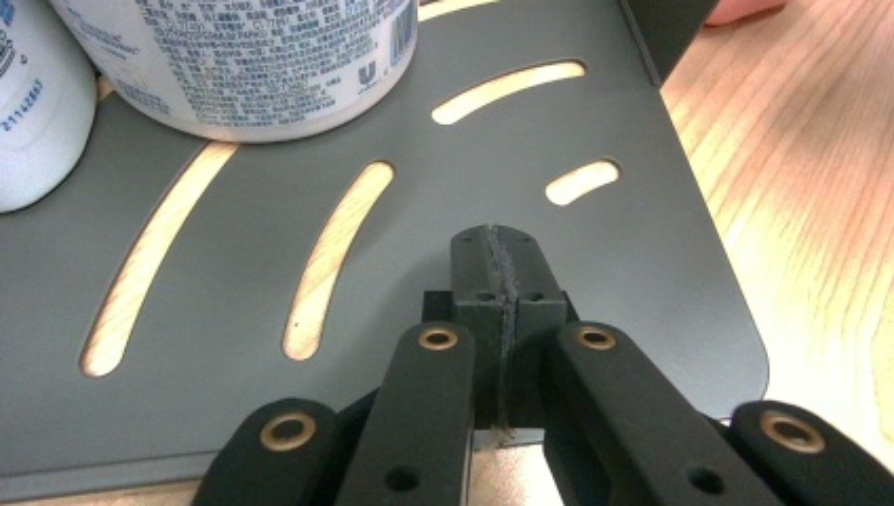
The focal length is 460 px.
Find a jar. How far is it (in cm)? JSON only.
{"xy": [241, 51], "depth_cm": 9.5}
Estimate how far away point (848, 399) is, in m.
0.111
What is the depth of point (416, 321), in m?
0.107
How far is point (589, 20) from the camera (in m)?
0.162
